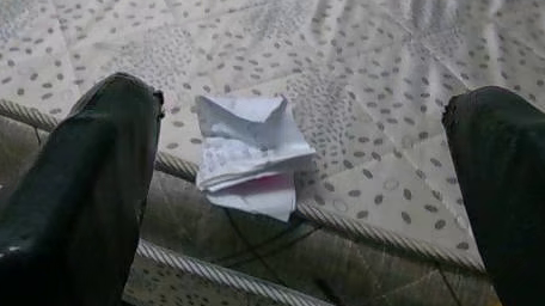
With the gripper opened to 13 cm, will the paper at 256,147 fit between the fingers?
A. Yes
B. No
A
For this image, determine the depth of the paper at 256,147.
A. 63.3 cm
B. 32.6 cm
B
